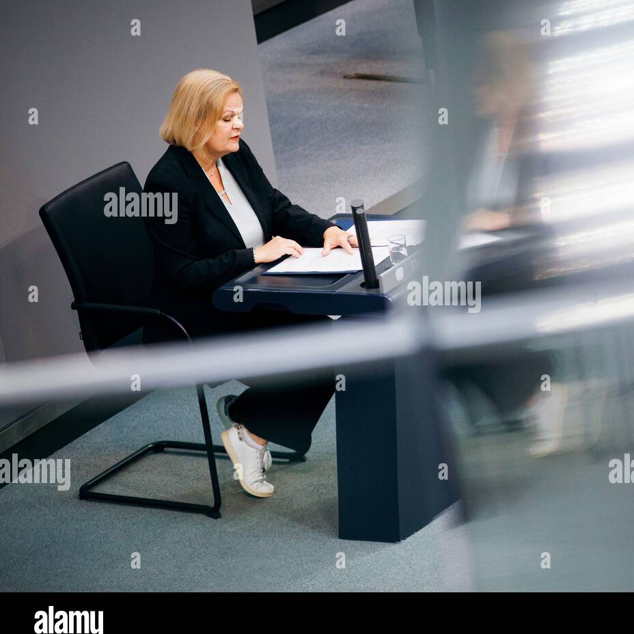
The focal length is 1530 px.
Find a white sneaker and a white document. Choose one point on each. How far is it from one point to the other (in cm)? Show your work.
White sneaker: at (231, 423), depth ≈ 456.8 cm
White document: at (326, 262), depth ≈ 425.9 cm
Gap across the image ≈ 55.9 cm
Depth gap = 456.8 - 425.9 = 30.9 cm
Straight-line distance = √(gap across the image² + depth gap²) = √(55.9² + 30.9²) = 63.9 cm
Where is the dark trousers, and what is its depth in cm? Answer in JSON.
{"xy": [264, 394], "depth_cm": 449.7}
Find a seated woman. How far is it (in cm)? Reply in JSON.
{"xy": [229, 250], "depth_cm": 436.0}
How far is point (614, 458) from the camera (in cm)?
186.9
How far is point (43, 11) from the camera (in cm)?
472.4
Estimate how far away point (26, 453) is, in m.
4.880
